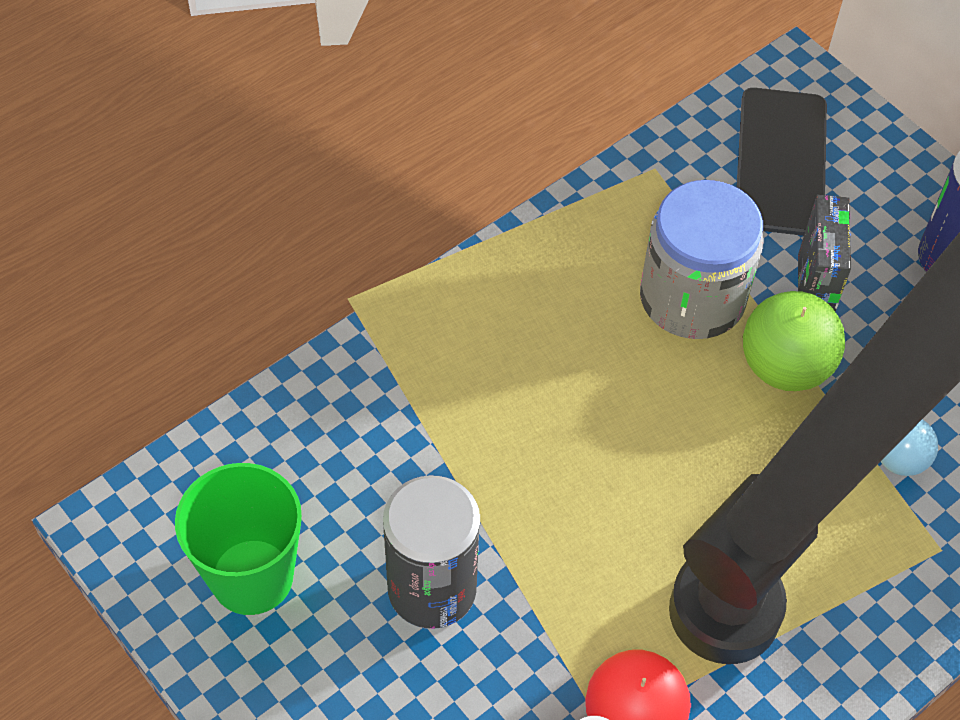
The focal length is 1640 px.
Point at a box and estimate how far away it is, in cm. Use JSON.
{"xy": [826, 250], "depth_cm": 128.7}
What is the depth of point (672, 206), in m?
1.276
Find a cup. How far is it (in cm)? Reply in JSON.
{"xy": [241, 535], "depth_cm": 122.3}
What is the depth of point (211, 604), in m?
1.207
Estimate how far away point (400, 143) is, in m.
2.388
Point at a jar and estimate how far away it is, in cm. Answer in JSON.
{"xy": [701, 259], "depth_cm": 125.0}
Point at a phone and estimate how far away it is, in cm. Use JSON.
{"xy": [782, 155], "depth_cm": 143.4}
